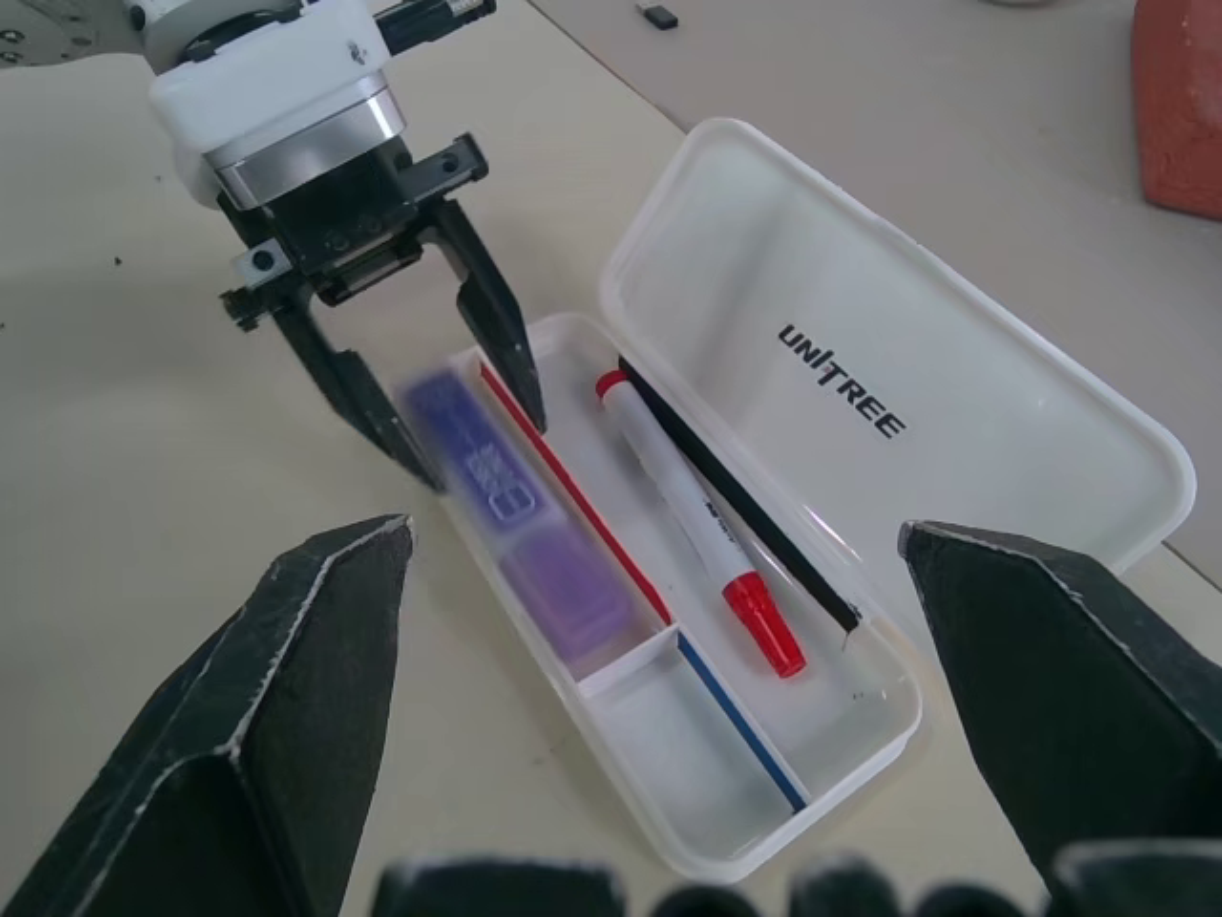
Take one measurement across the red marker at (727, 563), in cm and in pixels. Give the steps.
True span ~ 12.6 cm
Opposite edges: (604, 375), (797, 671)
Span in pixels = sqrt((797 - 604)**2 + (671 - 375)**2) = 353 px
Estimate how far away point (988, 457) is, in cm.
21.4
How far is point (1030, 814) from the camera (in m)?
0.076
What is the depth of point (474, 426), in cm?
27.3
